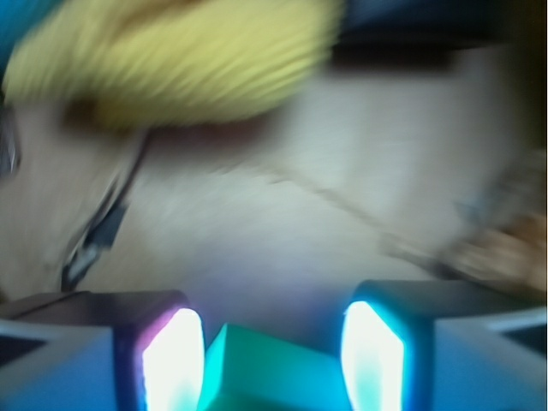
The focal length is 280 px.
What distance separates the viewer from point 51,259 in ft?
0.259

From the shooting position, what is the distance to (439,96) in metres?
0.097

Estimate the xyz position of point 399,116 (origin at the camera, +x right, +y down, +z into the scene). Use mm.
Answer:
(48, -32, 94)

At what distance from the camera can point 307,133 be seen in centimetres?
9.0

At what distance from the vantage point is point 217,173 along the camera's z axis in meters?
0.086

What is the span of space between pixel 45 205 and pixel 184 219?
0.041 metres

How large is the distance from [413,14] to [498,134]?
0.057 metres

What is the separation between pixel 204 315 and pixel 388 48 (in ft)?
0.354

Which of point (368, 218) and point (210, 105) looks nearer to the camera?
point (210, 105)

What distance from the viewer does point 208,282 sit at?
0.085m

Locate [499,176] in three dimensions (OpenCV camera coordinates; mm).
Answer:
(88, -12, 97)

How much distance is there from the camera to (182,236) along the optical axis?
0.084 metres

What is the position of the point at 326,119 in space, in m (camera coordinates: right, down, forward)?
(0.022, -0.029, 0.091)

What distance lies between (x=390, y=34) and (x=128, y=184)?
0.091 meters

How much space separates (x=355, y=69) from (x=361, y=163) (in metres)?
0.032

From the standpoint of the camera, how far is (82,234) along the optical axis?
0.080m

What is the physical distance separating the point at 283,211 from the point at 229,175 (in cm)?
2.0

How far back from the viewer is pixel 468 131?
97 millimetres

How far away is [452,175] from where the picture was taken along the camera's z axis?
9.6 centimetres

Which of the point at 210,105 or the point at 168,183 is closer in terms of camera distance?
the point at 210,105
